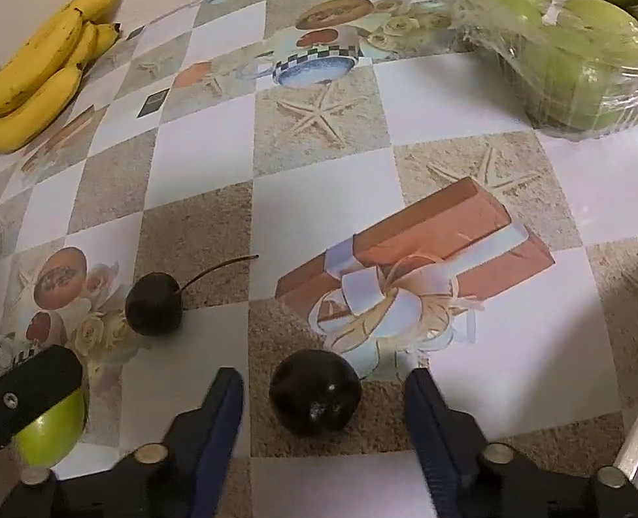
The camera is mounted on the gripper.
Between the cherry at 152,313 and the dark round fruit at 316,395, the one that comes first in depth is the dark round fruit.
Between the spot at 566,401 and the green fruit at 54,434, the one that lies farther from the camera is the green fruit at 54,434.
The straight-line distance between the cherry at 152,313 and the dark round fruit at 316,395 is 0.078 m.
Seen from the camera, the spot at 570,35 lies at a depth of 0.127 m.
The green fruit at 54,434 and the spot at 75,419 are 0.013 m apart.
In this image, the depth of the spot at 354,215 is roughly 0.161 m.
